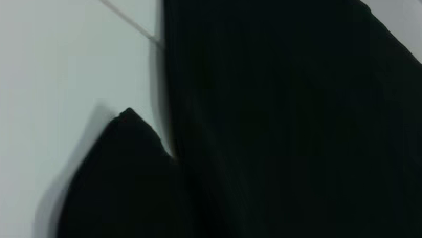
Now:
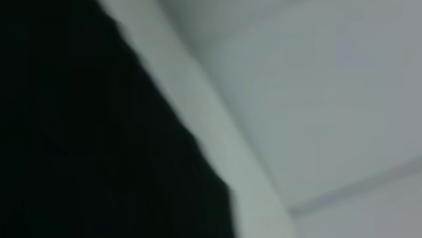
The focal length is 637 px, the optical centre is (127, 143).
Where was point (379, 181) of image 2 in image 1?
out of view
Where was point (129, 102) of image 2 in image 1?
[378, 60]
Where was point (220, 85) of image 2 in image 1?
out of view
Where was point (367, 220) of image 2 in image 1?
out of view
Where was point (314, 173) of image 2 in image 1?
out of view
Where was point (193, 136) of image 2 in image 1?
out of view
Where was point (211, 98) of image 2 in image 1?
out of view
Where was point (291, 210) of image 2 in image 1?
out of view
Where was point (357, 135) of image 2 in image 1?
out of view
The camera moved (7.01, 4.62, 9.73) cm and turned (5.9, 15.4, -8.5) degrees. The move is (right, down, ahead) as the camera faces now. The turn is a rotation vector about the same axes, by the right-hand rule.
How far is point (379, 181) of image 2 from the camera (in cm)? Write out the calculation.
In image 1: out of view, so can't triangulate
Depth ≈ 104.0 cm
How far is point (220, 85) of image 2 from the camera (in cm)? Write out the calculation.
In image 1: out of view, so can't triangulate
Depth ≈ 100.3 cm
